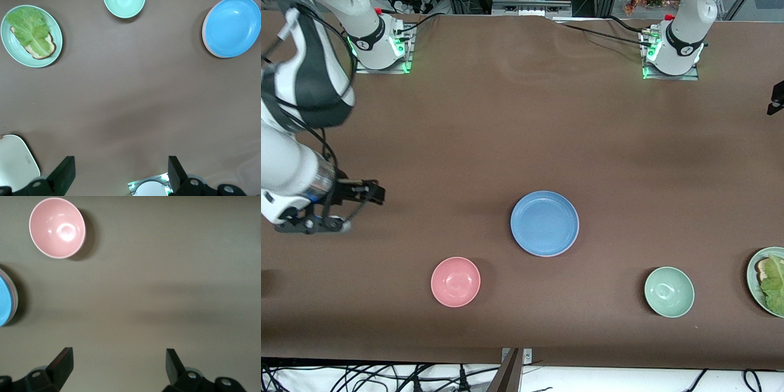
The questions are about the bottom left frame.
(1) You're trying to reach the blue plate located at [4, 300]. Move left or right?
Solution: Relative to the end effector, the blue plate located at [4, 300] falls on the left.
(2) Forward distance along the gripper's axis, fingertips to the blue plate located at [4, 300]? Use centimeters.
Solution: The gripper's remaining advance to be level with the blue plate located at [4, 300] is 28.6 centimetres.
